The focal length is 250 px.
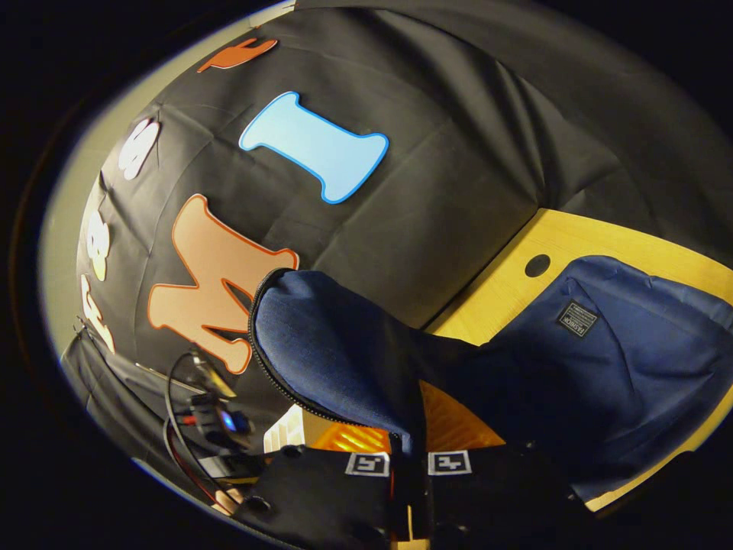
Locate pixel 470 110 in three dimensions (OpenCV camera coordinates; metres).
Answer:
(0.188, -0.383, 0.351)

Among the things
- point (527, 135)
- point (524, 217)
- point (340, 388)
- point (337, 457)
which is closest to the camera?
point (337, 457)

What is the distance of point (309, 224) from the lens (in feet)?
1.437

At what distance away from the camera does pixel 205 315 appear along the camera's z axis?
459mm

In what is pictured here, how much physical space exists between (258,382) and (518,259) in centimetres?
70.9

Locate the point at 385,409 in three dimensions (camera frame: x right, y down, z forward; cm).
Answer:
(0.5, 6.1, 8.5)

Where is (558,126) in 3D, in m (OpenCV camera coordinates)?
(0.380, -0.372, 0.298)

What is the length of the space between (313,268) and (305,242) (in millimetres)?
57

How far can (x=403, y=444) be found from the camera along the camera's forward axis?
0.073 meters

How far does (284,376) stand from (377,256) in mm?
379

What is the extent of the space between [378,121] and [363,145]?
0.064m

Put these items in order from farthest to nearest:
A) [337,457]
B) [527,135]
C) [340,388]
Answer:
1. [527,135]
2. [340,388]
3. [337,457]

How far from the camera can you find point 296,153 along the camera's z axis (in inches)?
15.66

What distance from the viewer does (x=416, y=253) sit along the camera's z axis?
0.466m

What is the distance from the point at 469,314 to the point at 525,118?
50.9 cm

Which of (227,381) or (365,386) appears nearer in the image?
(365,386)

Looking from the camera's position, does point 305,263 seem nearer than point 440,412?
No

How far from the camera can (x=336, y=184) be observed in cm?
41.5

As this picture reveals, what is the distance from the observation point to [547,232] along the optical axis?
0.411m

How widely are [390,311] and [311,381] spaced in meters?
0.424

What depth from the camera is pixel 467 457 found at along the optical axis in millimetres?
54

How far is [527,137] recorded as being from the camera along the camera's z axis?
1.158 feet
